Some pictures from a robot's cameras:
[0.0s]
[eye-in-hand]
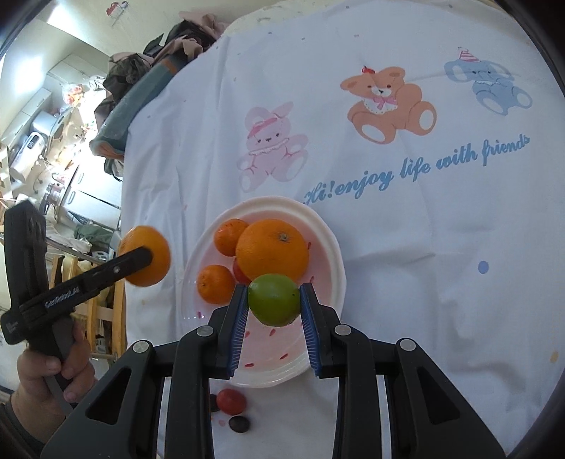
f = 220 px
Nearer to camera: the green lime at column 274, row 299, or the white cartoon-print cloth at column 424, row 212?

The green lime

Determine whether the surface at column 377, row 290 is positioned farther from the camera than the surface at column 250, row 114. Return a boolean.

False

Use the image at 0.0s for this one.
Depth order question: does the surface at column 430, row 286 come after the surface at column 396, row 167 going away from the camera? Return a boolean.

False

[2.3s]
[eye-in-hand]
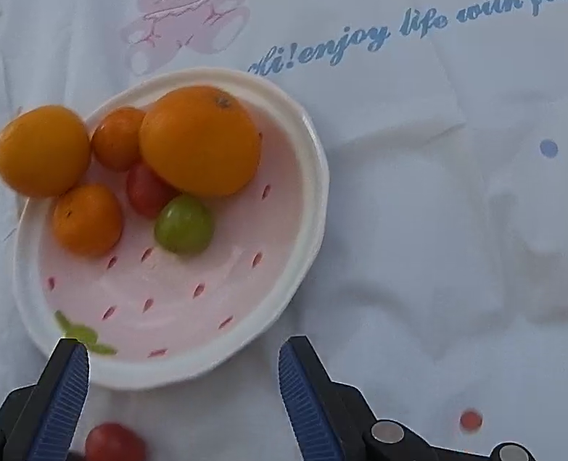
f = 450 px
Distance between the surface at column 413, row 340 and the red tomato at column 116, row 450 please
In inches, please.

5.9in

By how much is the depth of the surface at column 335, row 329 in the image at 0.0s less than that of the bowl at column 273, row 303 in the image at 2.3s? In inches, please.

4.6in

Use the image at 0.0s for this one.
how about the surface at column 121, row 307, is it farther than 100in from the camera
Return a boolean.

False

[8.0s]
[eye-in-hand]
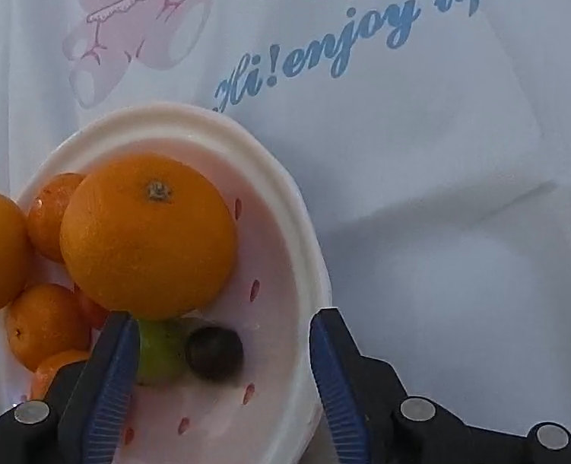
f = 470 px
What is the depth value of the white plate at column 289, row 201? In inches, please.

6.0in

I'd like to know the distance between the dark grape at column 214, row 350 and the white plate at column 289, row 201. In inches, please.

2.4in

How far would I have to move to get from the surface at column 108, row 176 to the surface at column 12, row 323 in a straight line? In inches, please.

4.0in

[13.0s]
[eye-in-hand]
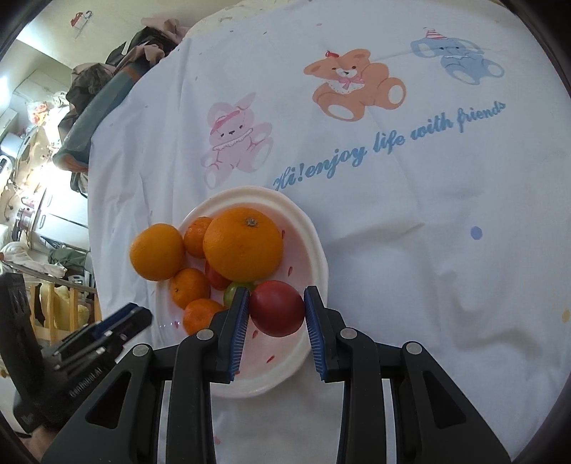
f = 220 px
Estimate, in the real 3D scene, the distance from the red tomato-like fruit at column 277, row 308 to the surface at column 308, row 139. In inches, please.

6.4in

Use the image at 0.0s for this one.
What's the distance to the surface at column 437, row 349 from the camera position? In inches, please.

4.3in

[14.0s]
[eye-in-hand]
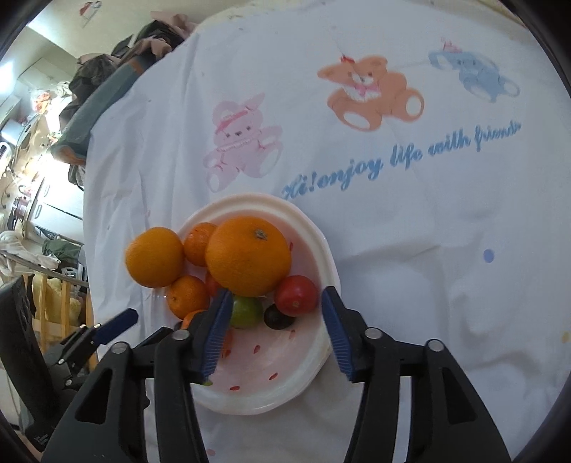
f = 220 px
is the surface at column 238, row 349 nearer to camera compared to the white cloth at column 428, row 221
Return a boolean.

False

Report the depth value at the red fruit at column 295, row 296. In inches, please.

5.6in

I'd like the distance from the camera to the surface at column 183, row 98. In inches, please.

13.0in

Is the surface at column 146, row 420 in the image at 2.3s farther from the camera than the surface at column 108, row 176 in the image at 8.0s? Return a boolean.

True

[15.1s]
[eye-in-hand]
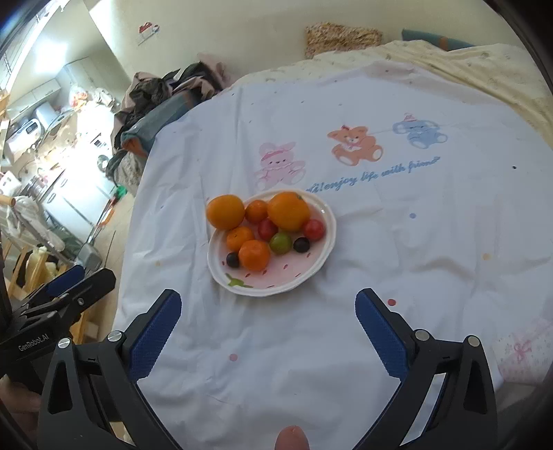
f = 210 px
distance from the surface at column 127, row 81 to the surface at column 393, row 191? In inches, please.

155.2in

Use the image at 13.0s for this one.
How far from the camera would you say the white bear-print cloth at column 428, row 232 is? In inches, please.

5.1in

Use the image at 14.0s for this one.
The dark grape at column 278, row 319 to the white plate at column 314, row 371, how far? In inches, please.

2.0in

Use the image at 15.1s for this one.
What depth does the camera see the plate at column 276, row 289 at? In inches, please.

9.8in

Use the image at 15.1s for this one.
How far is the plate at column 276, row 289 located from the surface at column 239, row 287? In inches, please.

2.0in

